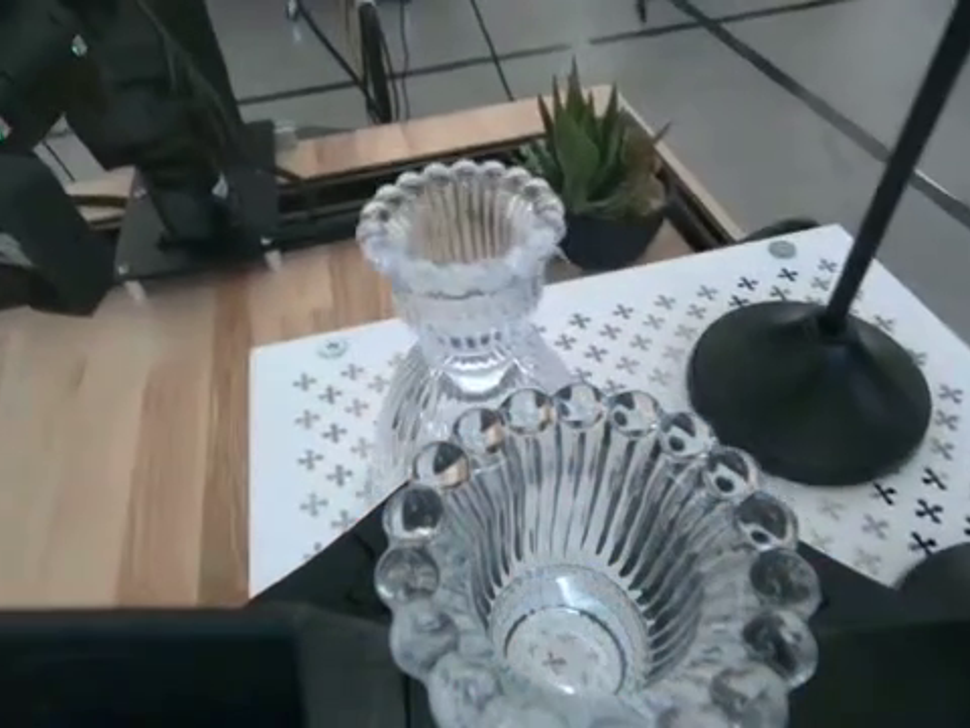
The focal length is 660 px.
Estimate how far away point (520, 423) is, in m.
0.086
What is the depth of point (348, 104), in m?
2.574
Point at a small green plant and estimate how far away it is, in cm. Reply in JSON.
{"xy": [595, 158], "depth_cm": 40.9}
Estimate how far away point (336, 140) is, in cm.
62.6
